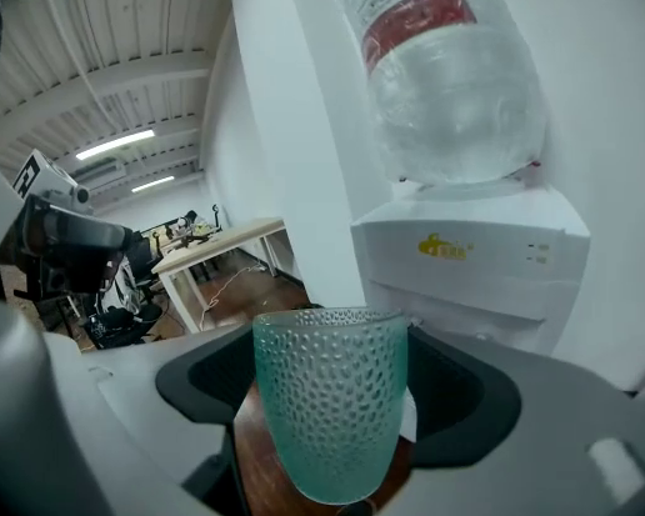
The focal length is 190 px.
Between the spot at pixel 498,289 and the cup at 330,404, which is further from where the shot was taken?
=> the spot at pixel 498,289
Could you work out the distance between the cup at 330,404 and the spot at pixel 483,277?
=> 21.6 centimetres
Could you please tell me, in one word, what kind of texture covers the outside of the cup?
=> Bumpy
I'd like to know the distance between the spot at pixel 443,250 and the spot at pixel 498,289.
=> 8.1 centimetres
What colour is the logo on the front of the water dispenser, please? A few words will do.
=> Yellow
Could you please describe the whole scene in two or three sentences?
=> A gripper holds a translucent, textured cup in front of a white water dispenser with a large clear bottle on top. Behind it is a room with white walls, a light-coloured table, a dark brown floor and a white ceiling with strip lights. Some dark equipment is visible on the left.
